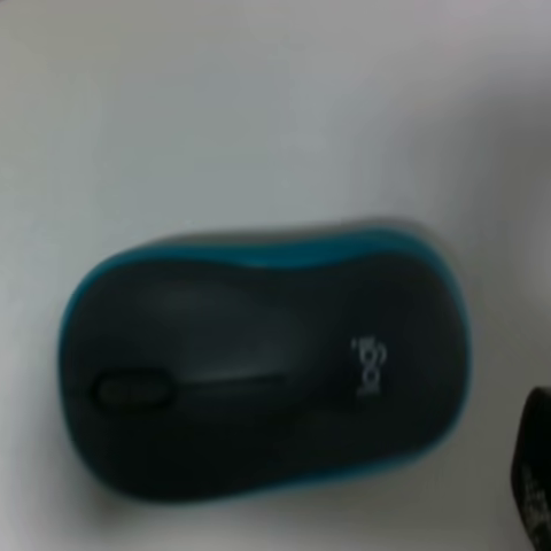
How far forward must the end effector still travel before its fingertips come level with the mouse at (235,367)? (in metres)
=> 0.050 metres
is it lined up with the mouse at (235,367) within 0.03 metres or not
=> yes
